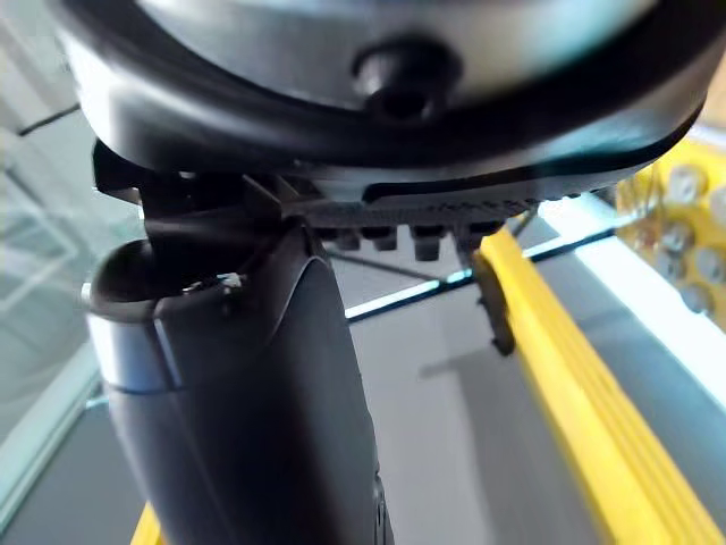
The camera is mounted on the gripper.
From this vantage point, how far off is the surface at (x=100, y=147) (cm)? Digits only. 6.1
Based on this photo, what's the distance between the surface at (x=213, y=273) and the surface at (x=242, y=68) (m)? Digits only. 0.035
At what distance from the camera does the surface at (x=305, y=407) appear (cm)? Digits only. 6.4
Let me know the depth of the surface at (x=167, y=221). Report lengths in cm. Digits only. 6.2
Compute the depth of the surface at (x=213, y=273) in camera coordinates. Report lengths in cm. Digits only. 6.4
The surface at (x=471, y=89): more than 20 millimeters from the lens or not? yep
